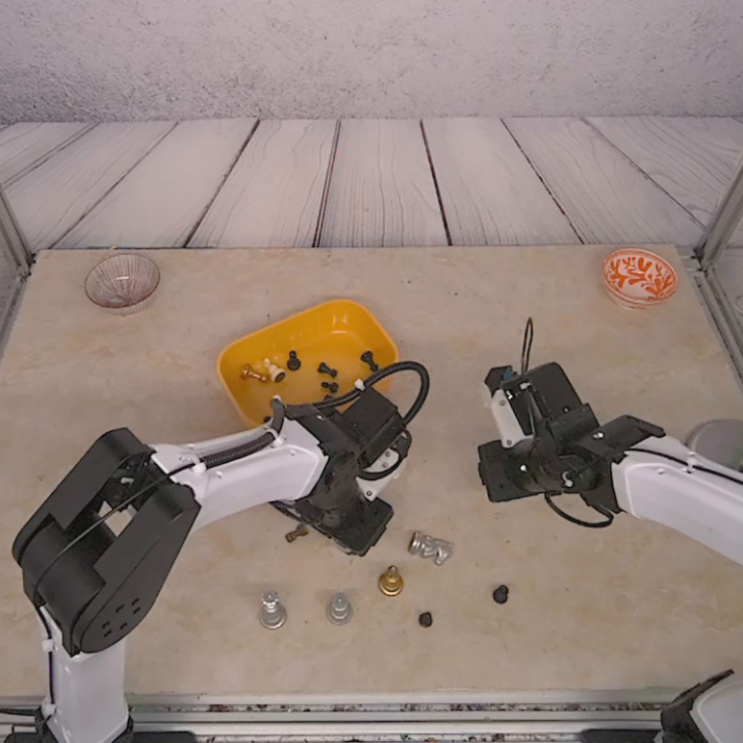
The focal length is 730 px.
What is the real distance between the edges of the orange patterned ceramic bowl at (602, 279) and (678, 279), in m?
0.113
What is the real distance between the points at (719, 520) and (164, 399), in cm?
73.9
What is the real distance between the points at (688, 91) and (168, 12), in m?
0.739
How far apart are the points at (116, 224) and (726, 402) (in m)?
0.992
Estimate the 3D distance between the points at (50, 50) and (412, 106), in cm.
51.1
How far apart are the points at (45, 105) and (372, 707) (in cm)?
90.7
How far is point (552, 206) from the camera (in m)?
1.210
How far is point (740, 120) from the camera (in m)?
1.087
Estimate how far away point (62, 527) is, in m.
0.507
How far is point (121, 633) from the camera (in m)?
0.510
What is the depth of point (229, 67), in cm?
101.9
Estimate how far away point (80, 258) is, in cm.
124.0
